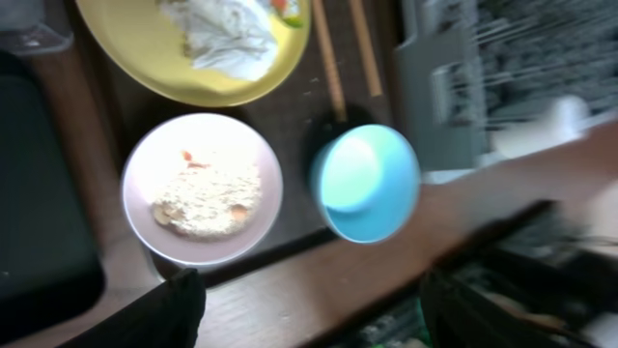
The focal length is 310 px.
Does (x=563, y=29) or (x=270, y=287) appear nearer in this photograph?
(x=270, y=287)

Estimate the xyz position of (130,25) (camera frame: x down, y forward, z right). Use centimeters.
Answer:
(-11.8, 24.7, -14.4)

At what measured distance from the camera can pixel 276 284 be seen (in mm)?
331

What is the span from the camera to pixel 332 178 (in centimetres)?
34.6

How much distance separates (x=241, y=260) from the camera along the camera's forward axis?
311mm

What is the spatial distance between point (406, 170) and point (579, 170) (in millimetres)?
481

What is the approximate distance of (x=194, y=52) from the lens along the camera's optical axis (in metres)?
0.270

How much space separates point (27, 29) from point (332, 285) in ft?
1.164

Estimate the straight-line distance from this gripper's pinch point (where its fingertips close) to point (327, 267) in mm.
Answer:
274

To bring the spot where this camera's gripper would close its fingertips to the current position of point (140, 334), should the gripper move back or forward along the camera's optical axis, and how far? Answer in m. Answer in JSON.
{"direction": "back", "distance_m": 0.028}

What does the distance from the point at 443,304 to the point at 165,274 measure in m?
0.263

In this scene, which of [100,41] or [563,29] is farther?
[563,29]

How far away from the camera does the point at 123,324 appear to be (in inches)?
2.53

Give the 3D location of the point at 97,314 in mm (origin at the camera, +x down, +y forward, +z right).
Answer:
(117, 259, -179)

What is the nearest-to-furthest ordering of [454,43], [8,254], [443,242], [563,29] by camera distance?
[8,254]
[454,43]
[443,242]
[563,29]

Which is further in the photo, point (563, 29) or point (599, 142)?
point (599, 142)

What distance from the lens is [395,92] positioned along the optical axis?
37.2 cm

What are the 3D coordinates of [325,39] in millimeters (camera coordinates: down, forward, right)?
(-142, 327, 15)

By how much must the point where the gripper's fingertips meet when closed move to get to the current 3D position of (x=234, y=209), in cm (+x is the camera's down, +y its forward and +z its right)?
(-0.1, 19.6, -7.1)

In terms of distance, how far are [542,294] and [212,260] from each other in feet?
1.255

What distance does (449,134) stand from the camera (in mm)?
337

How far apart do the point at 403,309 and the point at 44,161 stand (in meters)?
0.405

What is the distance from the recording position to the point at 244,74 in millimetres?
286

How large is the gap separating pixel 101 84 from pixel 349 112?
232 mm

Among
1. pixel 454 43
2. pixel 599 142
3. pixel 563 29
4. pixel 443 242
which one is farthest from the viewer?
pixel 599 142

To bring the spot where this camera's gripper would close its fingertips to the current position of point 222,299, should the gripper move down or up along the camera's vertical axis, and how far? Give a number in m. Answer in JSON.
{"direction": "down", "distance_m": 0.088}

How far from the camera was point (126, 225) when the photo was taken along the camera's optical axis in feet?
0.860
